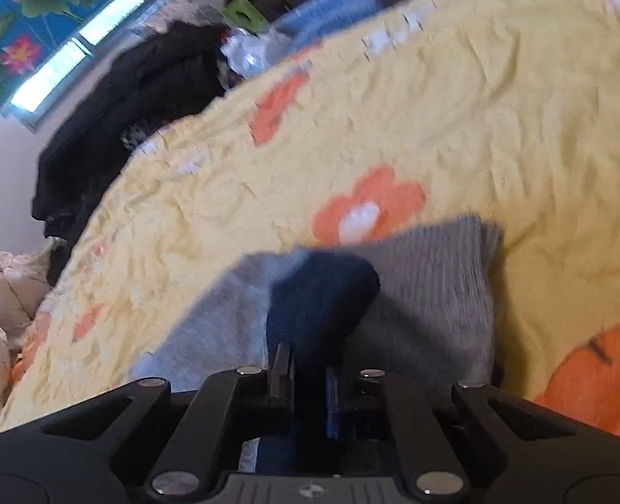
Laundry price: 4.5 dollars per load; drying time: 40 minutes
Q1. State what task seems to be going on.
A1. Picking up or folding a cloth item

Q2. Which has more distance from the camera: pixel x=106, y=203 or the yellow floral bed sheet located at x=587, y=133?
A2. Probably pixel x=106, y=203.

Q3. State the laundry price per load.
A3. 4.5 dollars

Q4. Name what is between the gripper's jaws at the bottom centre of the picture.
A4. A grey and navy piece of fabric

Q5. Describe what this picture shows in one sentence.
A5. A black gripper holds a grey and dark navy piece of fabric, possibly a sock, over a yellow sheet with orange flowers, with a dark heap of cloth in the background.

